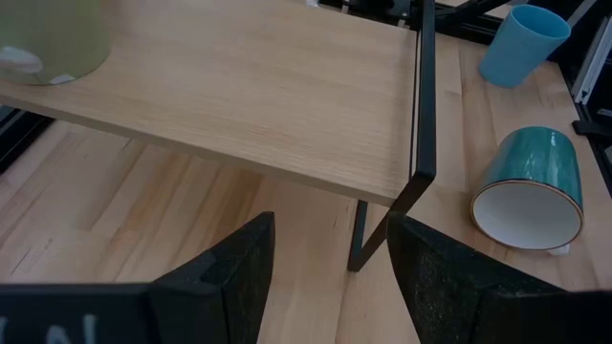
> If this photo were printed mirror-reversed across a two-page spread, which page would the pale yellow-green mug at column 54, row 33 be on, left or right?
Right.
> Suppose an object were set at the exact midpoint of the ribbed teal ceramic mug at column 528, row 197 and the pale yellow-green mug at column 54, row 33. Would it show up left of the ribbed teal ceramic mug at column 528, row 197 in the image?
Yes.
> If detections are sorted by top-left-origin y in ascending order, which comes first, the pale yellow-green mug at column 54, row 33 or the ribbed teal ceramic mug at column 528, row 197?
The pale yellow-green mug.
